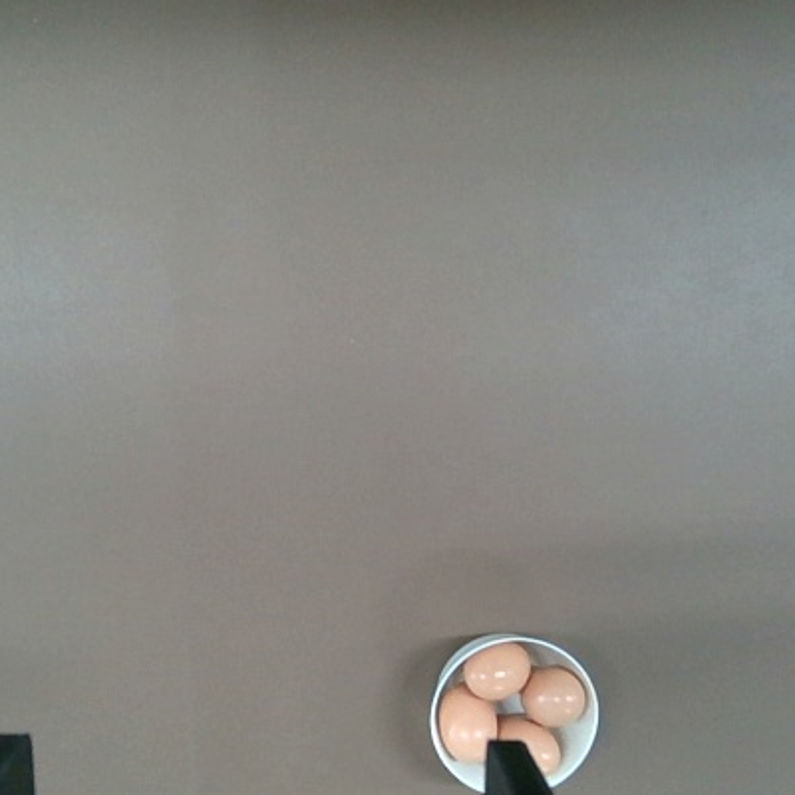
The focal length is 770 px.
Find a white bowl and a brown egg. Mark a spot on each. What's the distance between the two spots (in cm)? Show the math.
White bowl: pixel (575, 736), depth ≈ 54.1 cm
Brown egg: pixel (553, 696), depth ≈ 53.2 cm
Offset in the image plane ≈ 3.6 cm
Depth offset = 54.1 − 53.2 = 0.9 cm
Straight-line distance = √(offset in the image plane² + depth offset²) = √(3.6² + 0.9²) = 3.7 cm
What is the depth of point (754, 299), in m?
0.544
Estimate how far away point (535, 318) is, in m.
0.547
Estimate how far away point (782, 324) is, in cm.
54.6
